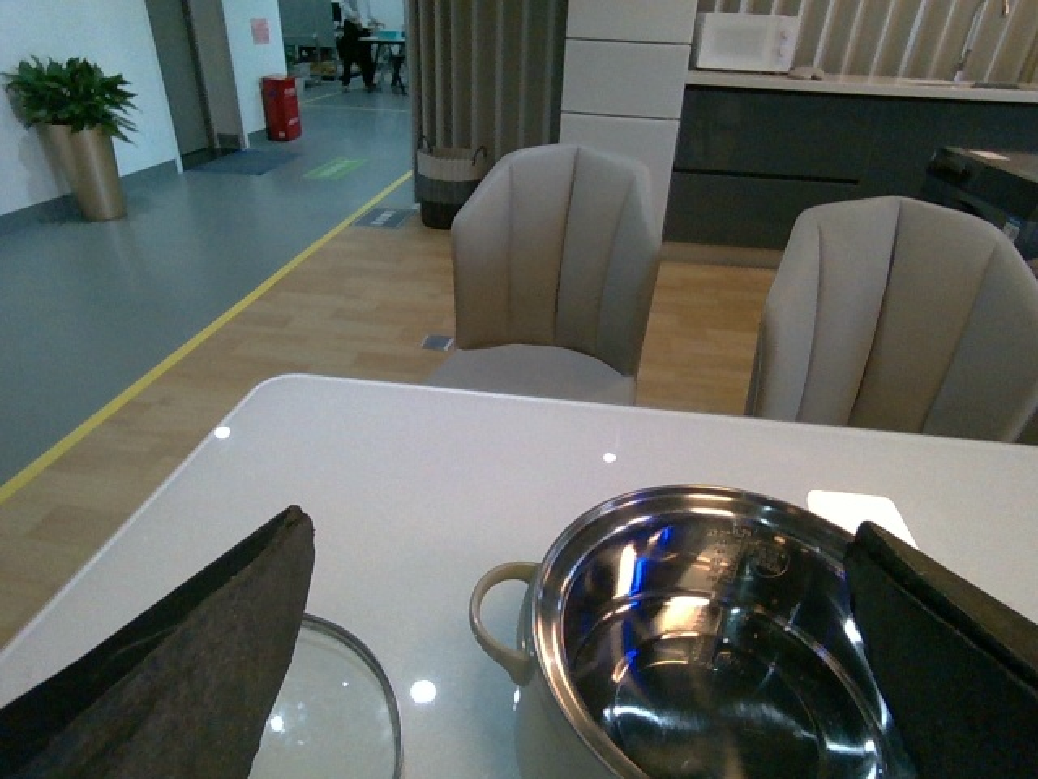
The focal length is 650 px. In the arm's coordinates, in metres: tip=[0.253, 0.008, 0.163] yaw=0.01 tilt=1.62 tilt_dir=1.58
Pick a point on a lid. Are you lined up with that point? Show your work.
Lid: at (331, 714)
Spot straight below the gripper: below the image
Error right in the image ≈ -0.126 m
Error up in the image ≈ 0.215 m
Image right, in the arm's axes = (cos(yaw), sin(yaw)) = (cos(0.01), sin(0.01)) = (1.000, 0.010)
Image up, in the arm's axes = (-sin(yaw), cos(yaw)) = (-0.010, 1.000)
Move = error right × image right + error up × image up = -0.126 × (1.000, 0.010) + 0.215 × (-0.010, 1.000) = (-0.128, 0.214) m
Goal = tip + move = (0.253, 0.008) + (-0.128, 0.214) = (0.125, 0.222) m
Distance to move = √((-0.128)² + 0.214²) = 0.249 m
Lined up (within 0.02 m)? 0.249 ≥ 0.02, so no
